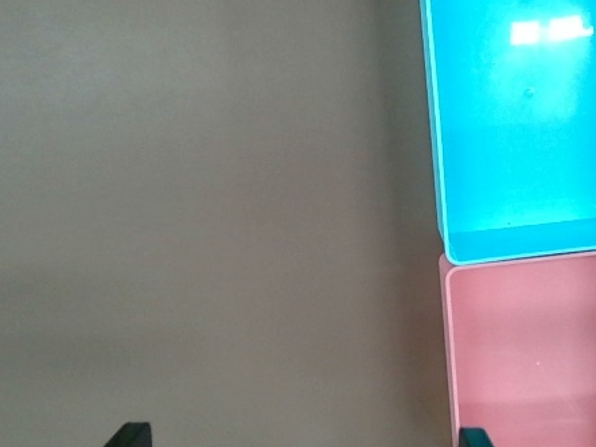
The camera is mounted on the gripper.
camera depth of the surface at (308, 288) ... 62.3 centimetres
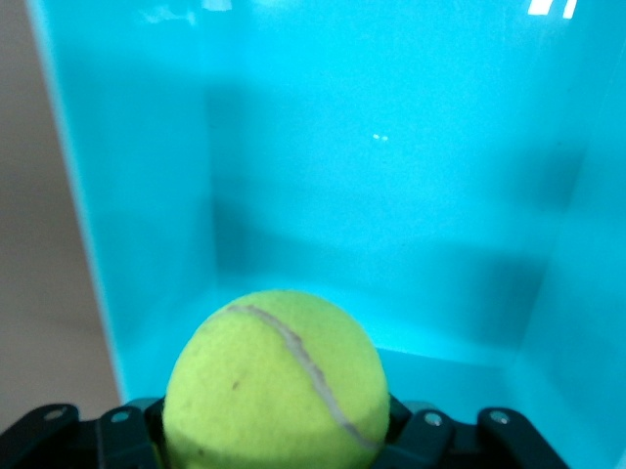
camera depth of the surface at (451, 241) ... 23.8 centimetres
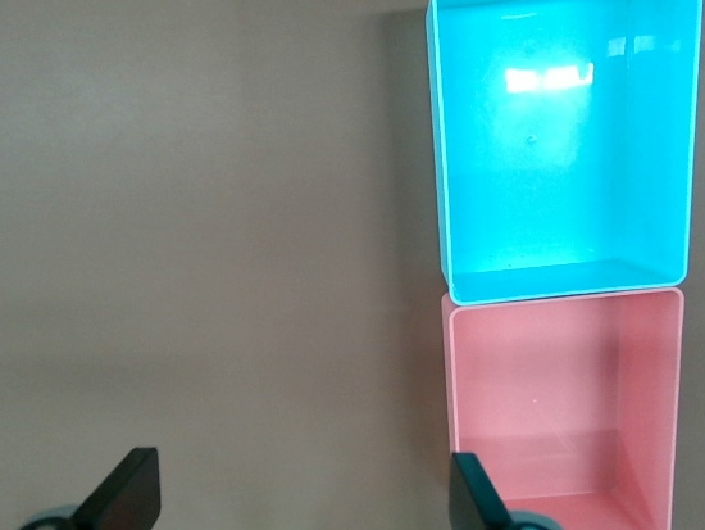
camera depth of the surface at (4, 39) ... 55.1 centimetres
